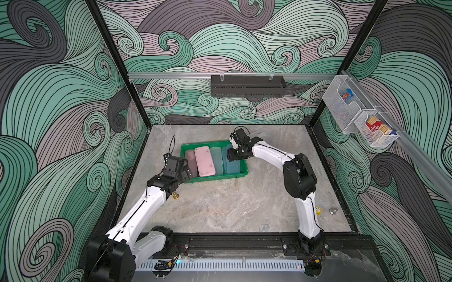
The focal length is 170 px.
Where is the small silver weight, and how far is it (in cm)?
(332, 211), 83.1 cm
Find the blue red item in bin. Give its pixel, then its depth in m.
(348, 94), 0.847 m
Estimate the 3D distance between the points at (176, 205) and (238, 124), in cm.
67.7
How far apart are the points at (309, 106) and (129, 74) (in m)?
1.146
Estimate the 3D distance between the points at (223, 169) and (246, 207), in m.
0.243
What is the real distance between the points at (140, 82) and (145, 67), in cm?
10.6
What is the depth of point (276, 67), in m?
0.944
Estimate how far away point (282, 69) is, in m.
0.964
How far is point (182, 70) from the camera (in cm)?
95.3
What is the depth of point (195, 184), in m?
0.945
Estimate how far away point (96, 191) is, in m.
0.764
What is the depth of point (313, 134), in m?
1.246
